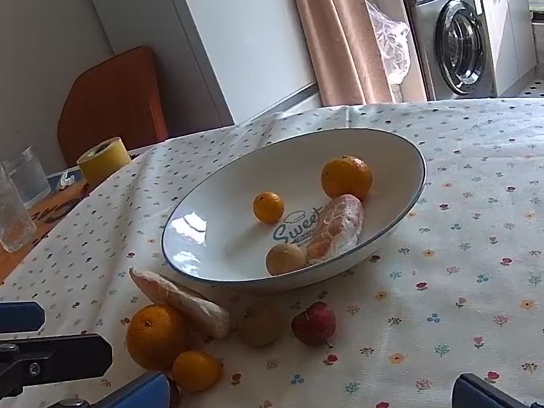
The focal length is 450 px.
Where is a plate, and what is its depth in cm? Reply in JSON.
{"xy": [213, 241], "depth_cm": 36.2}
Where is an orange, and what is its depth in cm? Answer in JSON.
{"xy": [157, 336], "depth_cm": 26.0}
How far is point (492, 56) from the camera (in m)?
1.89
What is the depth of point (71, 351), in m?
0.17
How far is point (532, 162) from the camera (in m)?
0.34
